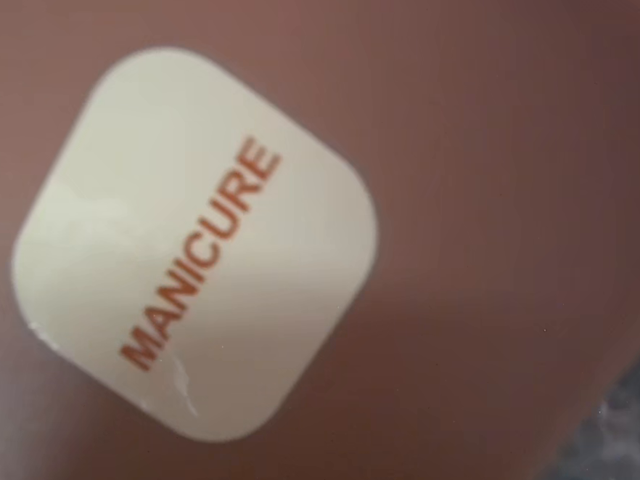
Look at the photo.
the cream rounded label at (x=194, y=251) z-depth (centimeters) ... 6.2
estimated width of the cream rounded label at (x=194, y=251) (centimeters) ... 4.1
